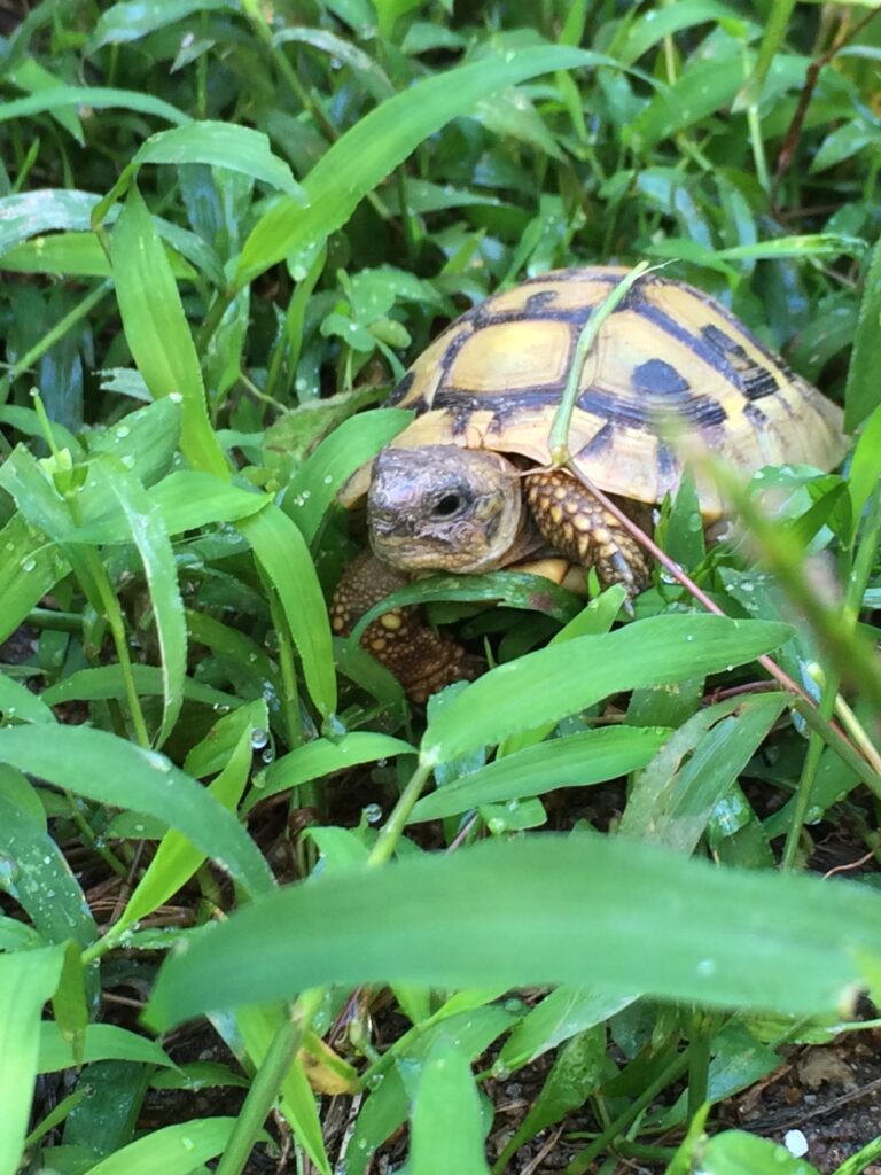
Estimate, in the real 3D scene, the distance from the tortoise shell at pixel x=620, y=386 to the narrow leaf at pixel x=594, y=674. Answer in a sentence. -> As the crow flies, the tortoise shell at pixel x=620, y=386 to the narrow leaf at pixel x=594, y=674 is 6.5 inches.
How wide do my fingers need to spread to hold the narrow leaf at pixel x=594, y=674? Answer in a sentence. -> The real width of the narrow leaf at pixel x=594, y=674 is roughly 0.5 inches.
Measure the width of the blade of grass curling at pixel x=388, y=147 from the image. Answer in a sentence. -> The width of the blade of grass curling at pixel x=388, y=147 is 0.6 inches.
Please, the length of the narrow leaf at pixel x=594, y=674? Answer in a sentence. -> Taking its longest dimension, the narrow leaf at pixel x=594, y=674 measures about 3.1 inches.
